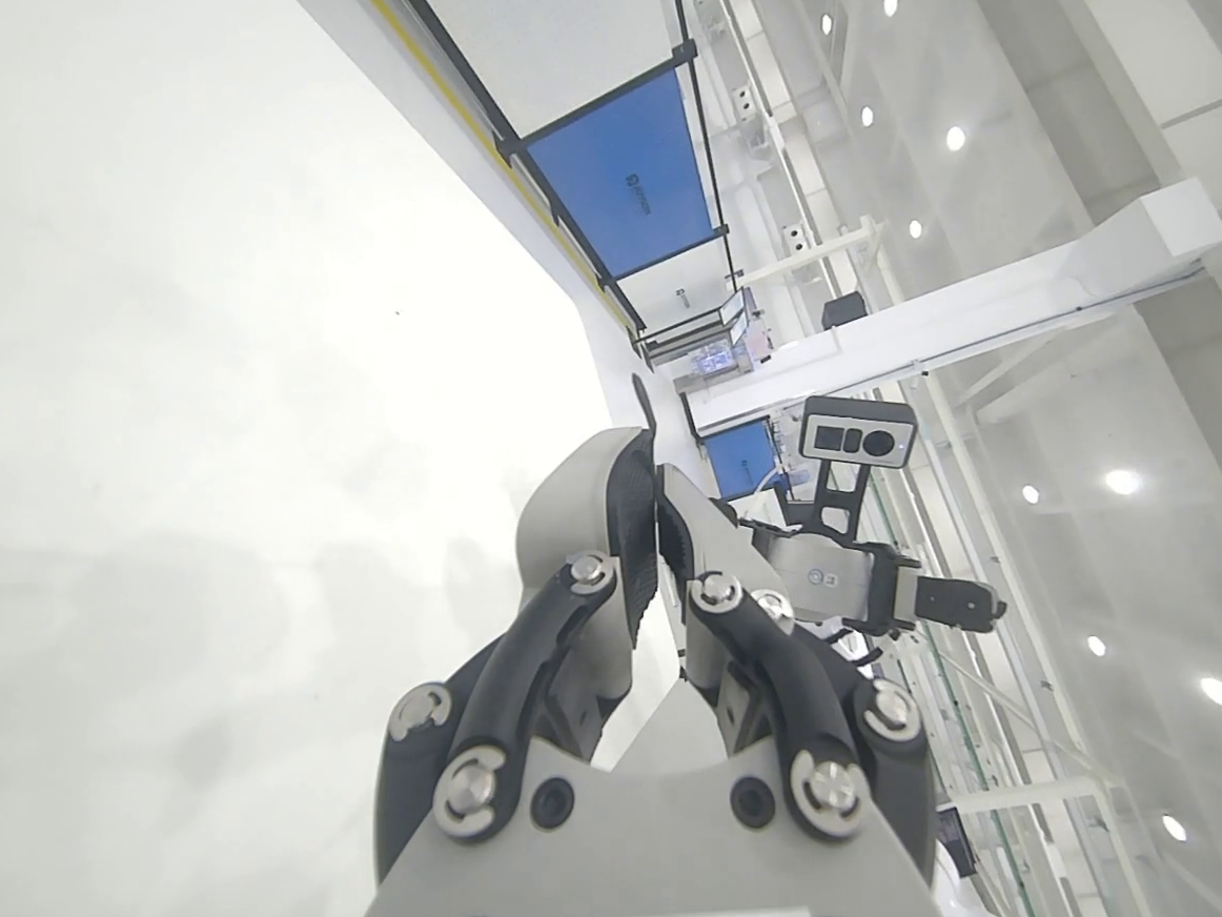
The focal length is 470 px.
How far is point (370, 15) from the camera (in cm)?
141.4
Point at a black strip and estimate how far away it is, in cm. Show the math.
Pixel: (686, 51)
Endpoints: (521, 146), (695, 47)
Size in pixels = √((695 − 521)² + (146 − 47)²) = 200 px
Real size ≈ 85.3 cm
Distance = focal length × real size / size in pixels = 470 × 85.3 / 200 = 200.5 cm
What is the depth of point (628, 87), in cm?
203.2
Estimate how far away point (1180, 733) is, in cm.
325.4
